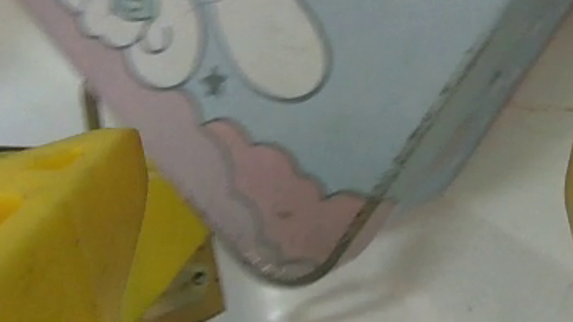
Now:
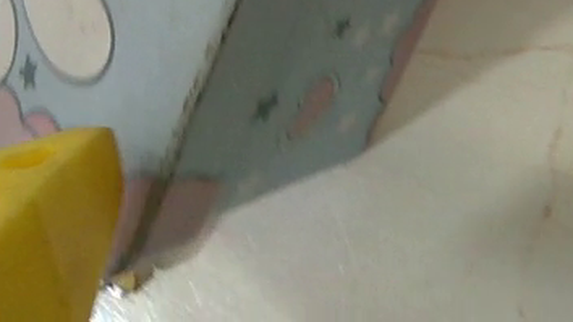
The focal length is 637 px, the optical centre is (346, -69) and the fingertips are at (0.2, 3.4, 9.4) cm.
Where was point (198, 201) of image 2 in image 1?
[380, 220]
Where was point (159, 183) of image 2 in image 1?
[371, 202]
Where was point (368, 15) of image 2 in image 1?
[509, 68]
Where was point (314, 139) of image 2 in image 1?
[438, 173]
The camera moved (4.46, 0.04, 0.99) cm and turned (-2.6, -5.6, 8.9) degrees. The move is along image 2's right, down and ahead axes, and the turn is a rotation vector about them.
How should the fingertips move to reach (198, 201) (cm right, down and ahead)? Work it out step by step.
Match in image 1: (380, 220)
Lens distortion: small
Corrected for the turn = (380, 220) rotated by (2.6, 5.6, -8.9) degrees = (484, 176)
Shift in x = 484 - 198 = 286 px
Pixels from centre = 484 - 346 = 138 px
Depth = (focal length * move right - pixels from centre * move ahead) / shift = (637 * 4.46 - 138 * 0.99) / 286 = (2841.02 - 136.62) / 286 = 2704.4 / 286 = 9.5 cm
Right of the camera = (x - centre x) * depth / focal length = (198 - 346) * 9.5 / 637 = -2.2 cm
Down from the camera = (y - centre y) * depth / focal length = (201 - (-69)) * 9.5 / 637 = 4.0 cm
Offset = (right, down, depth) - fingertips = (-2.2, 4.0, 9.5) - (0.2, 3.4, 9.4) = (-2.4, 0.6, 0.1) cm
Is that point where the fingertips would close? maybe
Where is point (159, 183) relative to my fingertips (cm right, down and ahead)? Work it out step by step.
Match in image 1: (371, 202)
Lens distortion: small
Corrected for the turn = (371, 202) rotated by (2.6, 5.6, -8.9) degrees = (472, 160)
Shift in x = 472 - 159 = 313 px
Pixels from centre = 472 - 346 = 126 px
Depth = (focal length * move right - pixels from centre * move ahead) / shift = (637 * 4.46 - 126 * 0.99) / 313 = (2841.02 - 124.74) / 313 = 2716.28 / 313 = 8.7 cm
Right of the camera = (x - centre x) * depth / focal length = (159 - 346) * 8.7 / 637 = -2.6 cm
Down from the camera = (y - centre y) * depth / focal length = (183 - (-69)) * 8.7 / 637 = 3.4 cm
Offset = (right, down, depth) - fingertips = (-2.6, 3.4, 8.7) - (0.2, 3.4, 9.4) = (-2.8, 0.0, -0.7) cm
Is that point where the fingertips would close? maybe
